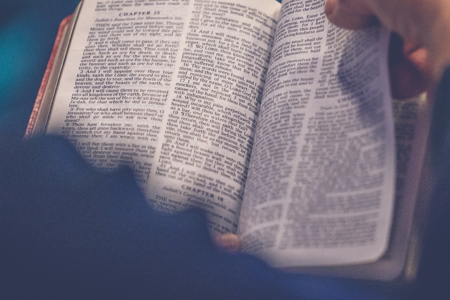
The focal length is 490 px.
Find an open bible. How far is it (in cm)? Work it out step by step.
Pixel: (246, 116)
Edge pixels: (59, 28), (414, 196)
Size in the image = √((414 - 59)² + (196 - 28)²) = 393 px
Actual size ≈ 20.7 cm
Depth = focal length × actual size / size in the image = 490 × 20.7 / 393 = 25.8 cm
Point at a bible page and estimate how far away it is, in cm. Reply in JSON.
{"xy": [321, 138], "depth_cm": 22.5}
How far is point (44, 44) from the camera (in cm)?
37.6
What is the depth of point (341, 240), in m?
0.200
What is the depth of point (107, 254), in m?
0.189
